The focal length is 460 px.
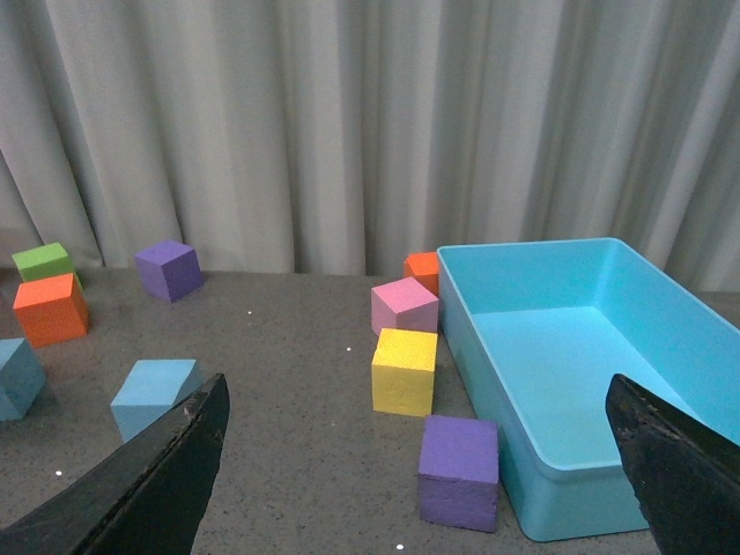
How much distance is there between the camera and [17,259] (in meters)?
0.622

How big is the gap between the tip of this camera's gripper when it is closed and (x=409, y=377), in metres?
0.335

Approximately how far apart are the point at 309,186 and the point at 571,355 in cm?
41.0

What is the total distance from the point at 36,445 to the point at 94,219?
0.384m

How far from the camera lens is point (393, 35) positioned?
0.572 metres

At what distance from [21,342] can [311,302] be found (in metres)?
0.327

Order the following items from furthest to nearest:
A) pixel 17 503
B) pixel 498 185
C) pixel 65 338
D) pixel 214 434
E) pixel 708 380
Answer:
pixel 498 185
pixel 65 338
pixel 708 380
pixel 17 503
pixel 214 434

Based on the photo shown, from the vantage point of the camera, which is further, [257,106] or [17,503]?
[257,106]

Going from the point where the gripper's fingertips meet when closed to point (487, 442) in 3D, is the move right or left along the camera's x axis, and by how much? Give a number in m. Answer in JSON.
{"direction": "right", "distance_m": 0.082}

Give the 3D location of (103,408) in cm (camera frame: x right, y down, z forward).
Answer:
(-27.5, 12.9, 47.0)

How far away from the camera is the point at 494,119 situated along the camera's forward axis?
62.3cm

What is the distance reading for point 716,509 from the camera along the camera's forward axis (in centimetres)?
7.2

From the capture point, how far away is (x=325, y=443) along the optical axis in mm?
428

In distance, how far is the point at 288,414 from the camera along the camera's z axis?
1.508 ft

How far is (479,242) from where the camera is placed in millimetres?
719

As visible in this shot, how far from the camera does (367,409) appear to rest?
0.465m

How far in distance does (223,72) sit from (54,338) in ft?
1.266

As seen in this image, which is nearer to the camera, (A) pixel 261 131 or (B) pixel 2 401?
(B) pixel 2 401

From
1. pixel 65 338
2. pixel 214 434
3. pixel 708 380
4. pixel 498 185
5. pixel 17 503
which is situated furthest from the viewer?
pixel 498 185

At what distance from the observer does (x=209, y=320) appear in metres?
0.601

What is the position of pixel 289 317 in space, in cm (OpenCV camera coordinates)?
(-10.7, 4.5, 60.8)

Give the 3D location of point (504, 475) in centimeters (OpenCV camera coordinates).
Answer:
(10.9, 15.7, 37.3)

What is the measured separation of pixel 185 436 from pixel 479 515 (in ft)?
1.056

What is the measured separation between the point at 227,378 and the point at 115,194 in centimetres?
33.1

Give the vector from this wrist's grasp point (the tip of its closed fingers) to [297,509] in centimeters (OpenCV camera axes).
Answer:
(-6.7, 16.1, 27.1)

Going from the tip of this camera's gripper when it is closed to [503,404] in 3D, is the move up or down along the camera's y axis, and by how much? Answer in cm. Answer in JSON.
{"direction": "down", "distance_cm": 7.3}

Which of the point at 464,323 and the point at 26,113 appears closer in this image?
the point at 464,323
